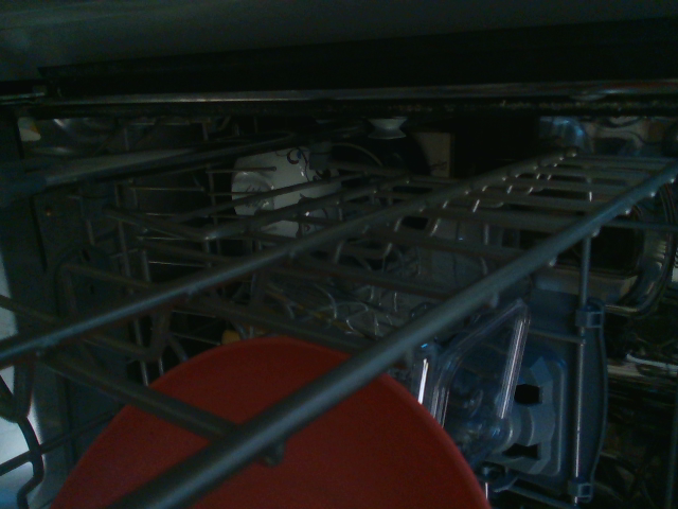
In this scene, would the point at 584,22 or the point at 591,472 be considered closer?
the point at 584,22

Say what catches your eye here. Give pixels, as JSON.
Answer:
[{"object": "plate", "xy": [328, 456]}]

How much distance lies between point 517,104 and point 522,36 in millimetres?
37

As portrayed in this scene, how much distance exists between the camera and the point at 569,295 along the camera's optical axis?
38.2 centimetres

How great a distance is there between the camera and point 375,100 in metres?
0.390

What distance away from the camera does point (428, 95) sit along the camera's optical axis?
1.187 feet

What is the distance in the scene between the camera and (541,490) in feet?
1.452

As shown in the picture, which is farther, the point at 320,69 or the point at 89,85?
the point at 89,85

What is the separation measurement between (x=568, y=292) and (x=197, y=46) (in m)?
0.289

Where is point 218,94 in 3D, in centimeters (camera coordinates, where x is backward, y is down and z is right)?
(-46.3, -11.0, -8.7)

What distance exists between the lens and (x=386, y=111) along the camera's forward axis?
395 mm

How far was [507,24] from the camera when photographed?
31.3 cm

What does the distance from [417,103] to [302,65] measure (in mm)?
80

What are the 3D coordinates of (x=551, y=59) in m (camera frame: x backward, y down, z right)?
(-0.311, -0.091, 0.101)

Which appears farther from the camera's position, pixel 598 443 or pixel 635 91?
pixel 598 443

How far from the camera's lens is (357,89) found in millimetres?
387

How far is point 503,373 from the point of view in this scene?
323mm

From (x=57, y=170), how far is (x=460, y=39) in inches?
8.10
